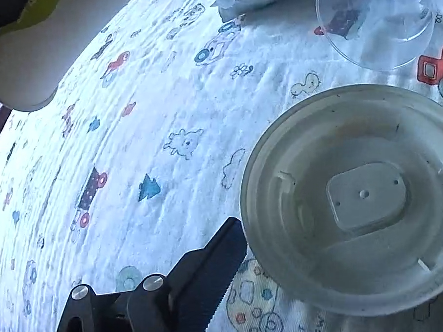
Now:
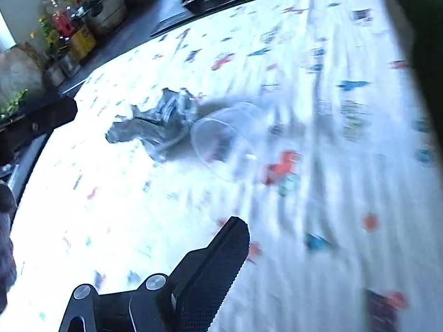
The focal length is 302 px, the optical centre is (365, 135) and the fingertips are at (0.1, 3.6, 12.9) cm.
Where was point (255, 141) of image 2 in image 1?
[401, 23]
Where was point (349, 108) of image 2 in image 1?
out of view
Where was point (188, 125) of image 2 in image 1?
out of view
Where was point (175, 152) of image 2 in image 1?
[262, 16]
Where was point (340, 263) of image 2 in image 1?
out of view
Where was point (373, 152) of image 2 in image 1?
out of view
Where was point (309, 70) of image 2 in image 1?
out of view
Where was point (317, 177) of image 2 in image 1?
out of view
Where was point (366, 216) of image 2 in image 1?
out of view
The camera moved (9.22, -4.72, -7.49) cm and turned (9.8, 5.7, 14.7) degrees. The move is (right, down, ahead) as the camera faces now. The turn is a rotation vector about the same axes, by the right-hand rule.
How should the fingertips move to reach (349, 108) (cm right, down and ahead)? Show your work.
Same point in image 1: out of view, so can't triangulate
Depth by eye ~ 28.2 cm
Right of the camera = (x - centre x) * depth / focal length = (349 - 365) * 28.2 / 302 = -1.5 cm
Down from the camera = (y - centre y) * depth / focal length = (108 - 135) * 28.2 / 302 = -2.5 cm
Offset = (right, down, depth) - fingertips = (-1.5, -2.5, 28.2) - (0.1, 3.6, 12.9) = (-1.6, -6.1, 15.3) cm
Between the fingers? no
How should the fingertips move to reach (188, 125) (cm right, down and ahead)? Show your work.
Same point in image 1: out of view, so can't triangulate
Depth by eye ~ 27.4 cm
Right of the camera ~ -18.4 cm
Down from the camera ~ -1.1 cm
Offset = (right, down, depth) - fingertips = (-18.4, -1.1, 27.4) - (0.1, 3.6, 12.9) = (-18.5, -4.7, 14.5) cm
Between the fingers? no
